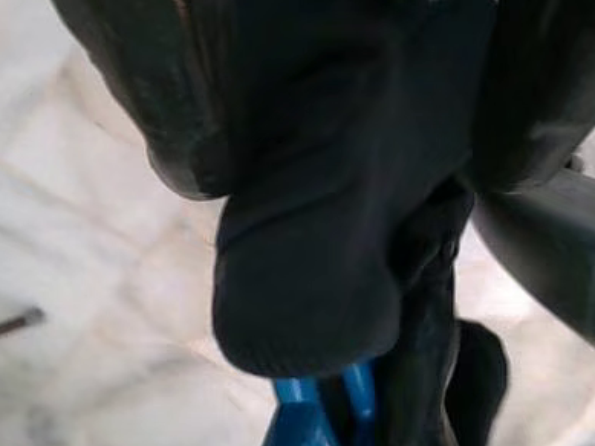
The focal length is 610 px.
> Which is farther out, point (117,361) or point (295,339)?
Farther: point (117,361)
> So how far is point (295,339) from point (19,148)?
Approximately 35.9 in.
> Do you think point (107,142) or point (311,361) is closer to the camera?
Point (311,361) is nearer.
> If you measured from the camera, would point (537,284) or point (19,148) be closer?
Point (537,284).
> What's the distance from my viewpoint to point (156,326)?
About 39.0 in from the camera.
